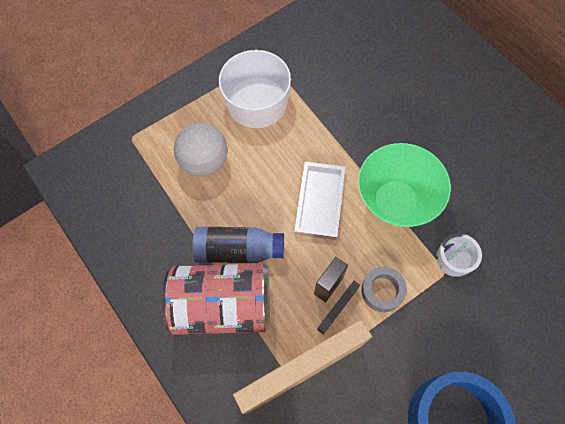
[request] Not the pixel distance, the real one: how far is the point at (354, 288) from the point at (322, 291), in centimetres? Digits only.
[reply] 4.5
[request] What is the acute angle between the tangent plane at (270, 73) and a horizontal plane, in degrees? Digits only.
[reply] 82
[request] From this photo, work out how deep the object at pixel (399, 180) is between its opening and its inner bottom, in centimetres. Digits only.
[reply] 4.8
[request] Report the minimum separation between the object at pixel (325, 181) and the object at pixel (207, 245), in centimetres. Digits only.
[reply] 1.5
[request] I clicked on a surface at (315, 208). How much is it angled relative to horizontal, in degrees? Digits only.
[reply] 0
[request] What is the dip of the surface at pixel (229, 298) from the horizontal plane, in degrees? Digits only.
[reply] 12
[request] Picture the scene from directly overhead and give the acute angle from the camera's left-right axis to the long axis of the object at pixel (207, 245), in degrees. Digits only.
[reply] 1
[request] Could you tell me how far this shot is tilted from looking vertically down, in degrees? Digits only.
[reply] 22
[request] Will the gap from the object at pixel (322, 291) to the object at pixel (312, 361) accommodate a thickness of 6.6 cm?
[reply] nope
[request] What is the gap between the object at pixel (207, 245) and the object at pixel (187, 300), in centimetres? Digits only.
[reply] 0.9
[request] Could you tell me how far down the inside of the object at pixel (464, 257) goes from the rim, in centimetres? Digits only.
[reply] 2.0
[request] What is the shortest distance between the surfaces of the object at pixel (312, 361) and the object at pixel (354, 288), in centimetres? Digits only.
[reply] 1.3
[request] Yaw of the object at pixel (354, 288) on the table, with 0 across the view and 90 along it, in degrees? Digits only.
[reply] 51
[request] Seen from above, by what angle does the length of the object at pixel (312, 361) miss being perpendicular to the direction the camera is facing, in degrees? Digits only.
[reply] 29
